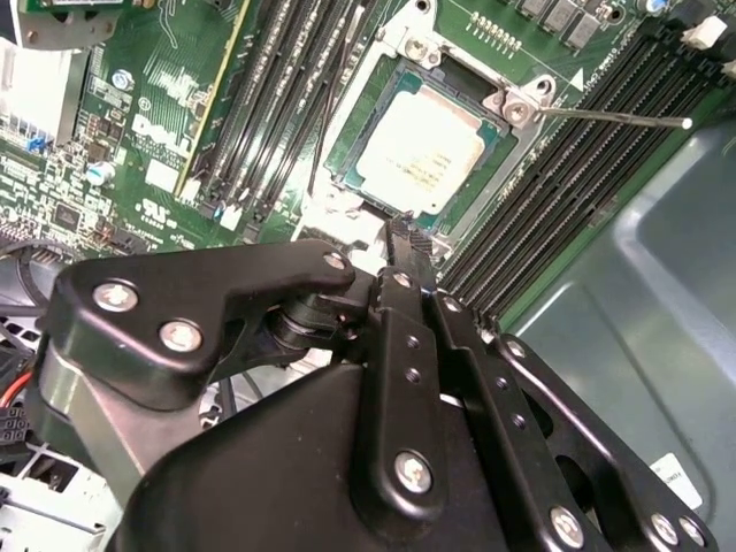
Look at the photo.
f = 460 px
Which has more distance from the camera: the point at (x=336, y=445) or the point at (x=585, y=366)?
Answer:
The point at (x=585, y=366)
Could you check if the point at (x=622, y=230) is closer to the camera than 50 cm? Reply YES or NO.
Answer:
YES
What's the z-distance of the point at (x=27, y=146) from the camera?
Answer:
20.3 cm
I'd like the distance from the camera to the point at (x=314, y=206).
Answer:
20.4 cm
